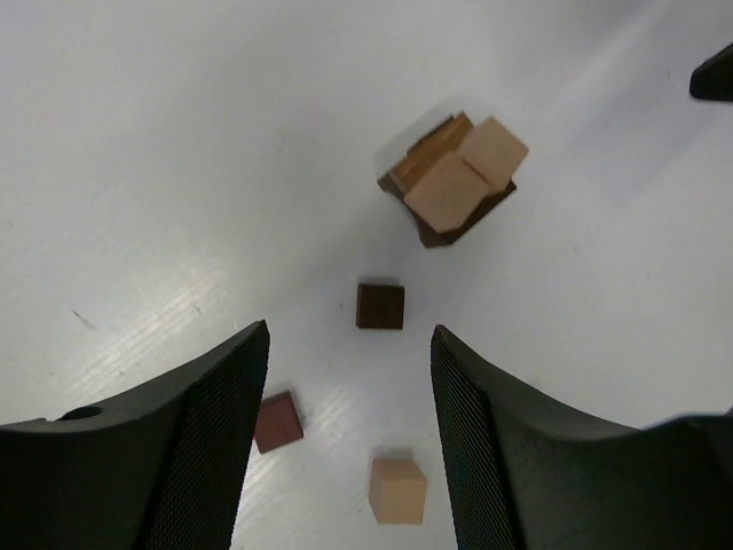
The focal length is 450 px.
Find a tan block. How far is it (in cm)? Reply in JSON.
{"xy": [493, 149], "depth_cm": 24.5}
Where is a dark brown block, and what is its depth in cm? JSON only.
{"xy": [278, 429], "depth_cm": 28.3}
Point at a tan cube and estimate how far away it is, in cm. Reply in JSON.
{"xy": [397, 487], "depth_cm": 28.2}
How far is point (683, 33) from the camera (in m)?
0.355
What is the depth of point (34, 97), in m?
0.267
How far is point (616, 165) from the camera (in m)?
0.344
